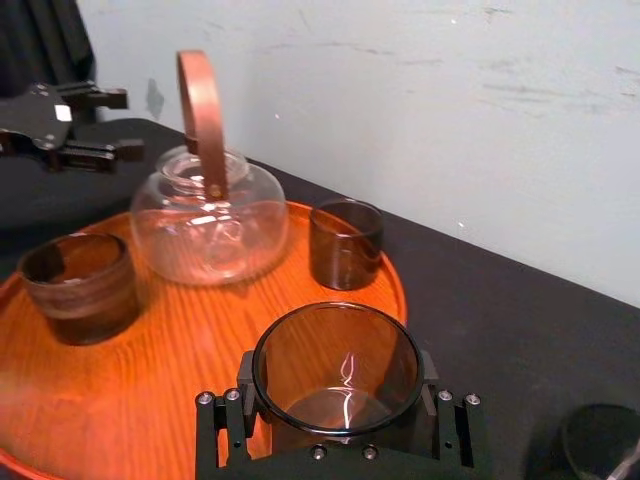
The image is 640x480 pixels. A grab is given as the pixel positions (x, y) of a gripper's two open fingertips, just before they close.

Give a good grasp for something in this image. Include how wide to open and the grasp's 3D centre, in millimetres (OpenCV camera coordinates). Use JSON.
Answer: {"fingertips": [[16, 308], [146, 267]], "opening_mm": 90, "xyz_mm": [-182, 31, 302]}

